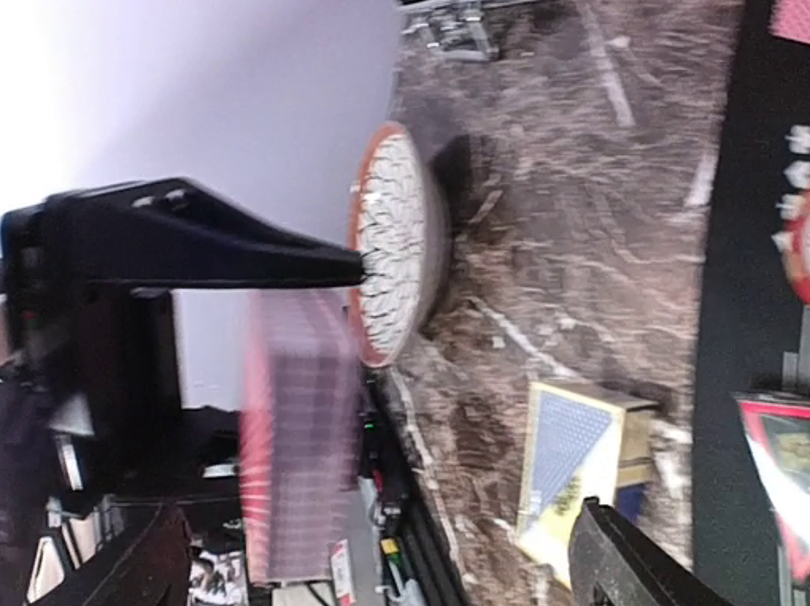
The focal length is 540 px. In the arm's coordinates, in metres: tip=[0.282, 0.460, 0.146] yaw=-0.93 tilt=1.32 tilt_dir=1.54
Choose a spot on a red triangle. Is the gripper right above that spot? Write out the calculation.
Red triangle: pixel (761, 410)
Going straight down, the gripper lands at: (379, 539)
Error right in the picture ≈ -0.001 m
Error up in the picture ≈ 0.015 m
Picture right, in the arm's axes = (cos(yaw), sin(yaw)) = (cos(-0.93), sin(-0.93)) = (0.598, -0.802)
Picture up, in the arm's axes = (-sin(yaw), cos(yaw)) = (0.802, 0.598)
Move = error right · picture right + error up · picture up = -0.001 · (0.598, -0.802) + 0.015 · (0.802, 0.598) = (0.011, 0.010) m
New position = tip + move = (0.282, 0.460) + (0.011, 0.010) = (0.293, 0.470) m
Length of the move = √(0.011² + 0.010²) = 0.015 m
Lined up (within 0.02 m)? 0.015 < 0.02, so yes
